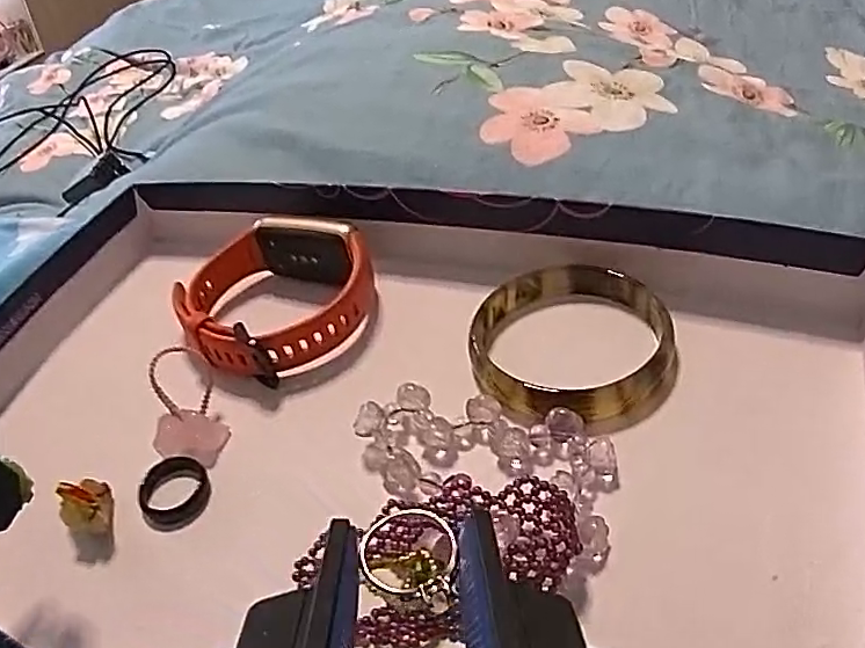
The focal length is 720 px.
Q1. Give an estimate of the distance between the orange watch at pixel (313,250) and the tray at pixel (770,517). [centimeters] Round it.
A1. I get 17 cm.

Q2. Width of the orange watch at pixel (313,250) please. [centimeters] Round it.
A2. 7 cm

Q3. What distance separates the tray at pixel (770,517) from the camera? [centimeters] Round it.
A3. Approximately 16 cm.

